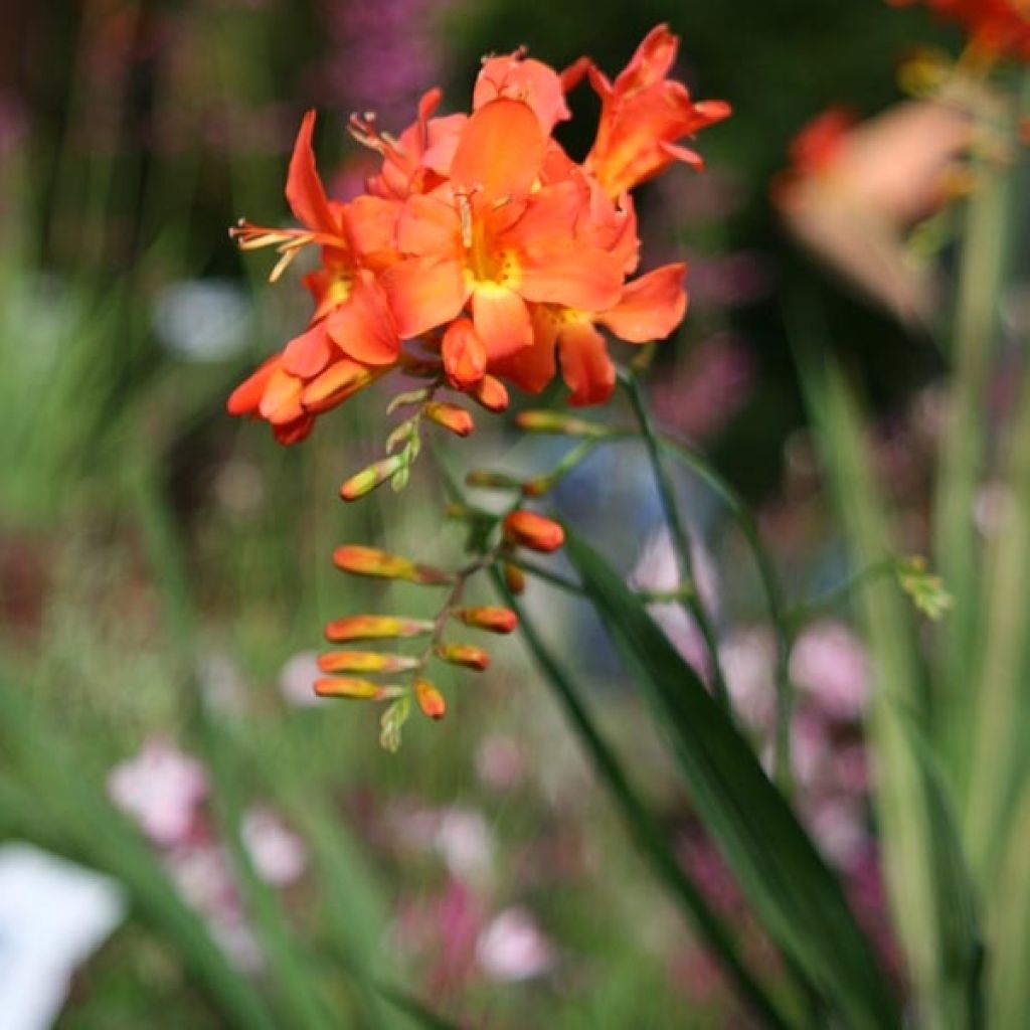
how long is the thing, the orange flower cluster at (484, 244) 13.4 cm.
